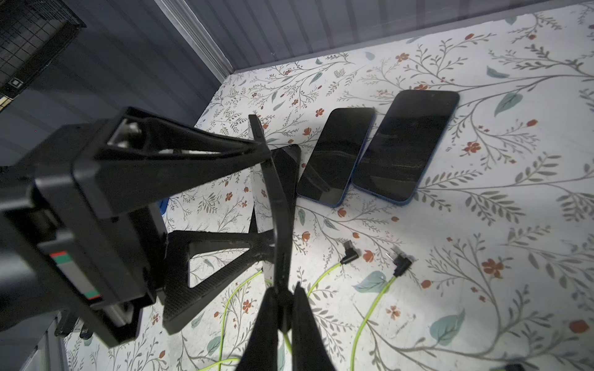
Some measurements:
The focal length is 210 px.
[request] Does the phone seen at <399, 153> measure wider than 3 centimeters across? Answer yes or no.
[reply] yes
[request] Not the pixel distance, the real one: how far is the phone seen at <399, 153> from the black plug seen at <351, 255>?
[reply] 13 centimeters
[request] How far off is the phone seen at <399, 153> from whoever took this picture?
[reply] 25 centimeters
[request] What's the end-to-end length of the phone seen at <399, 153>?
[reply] 15 centimeters
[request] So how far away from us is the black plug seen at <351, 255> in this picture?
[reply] 22 centimeters
